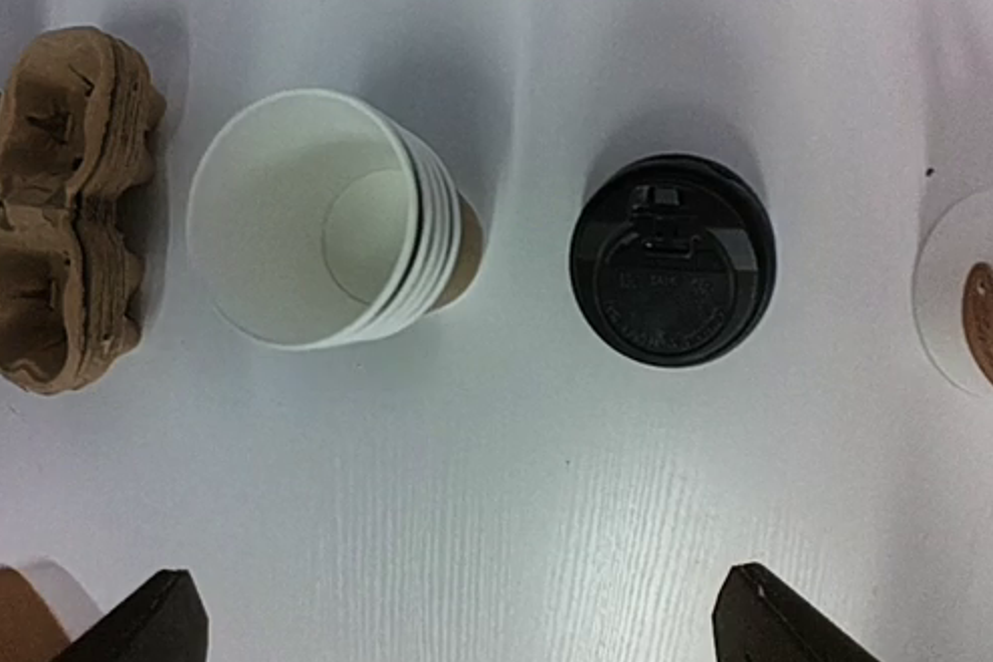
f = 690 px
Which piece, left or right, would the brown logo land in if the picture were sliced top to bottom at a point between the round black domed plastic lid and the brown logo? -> right
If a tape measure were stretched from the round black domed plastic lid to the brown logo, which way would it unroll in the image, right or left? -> right
